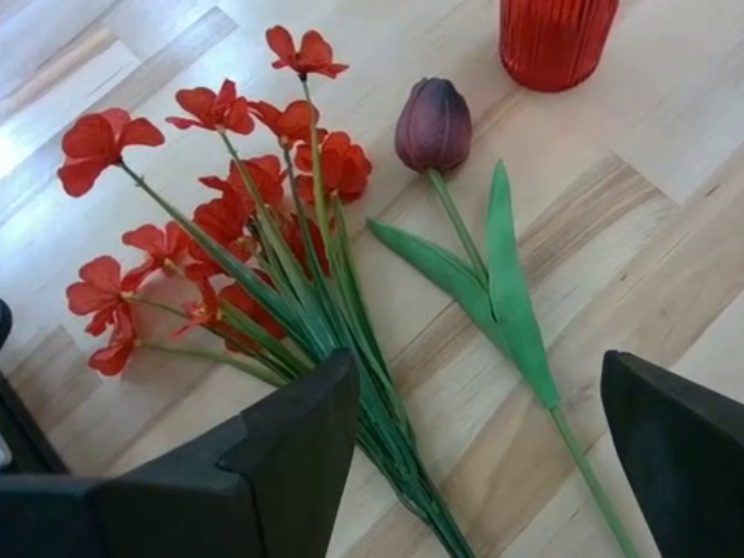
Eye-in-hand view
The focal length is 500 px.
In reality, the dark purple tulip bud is 33 mm wide.
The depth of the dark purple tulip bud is 220 mm.
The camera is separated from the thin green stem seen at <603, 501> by 199 mm.
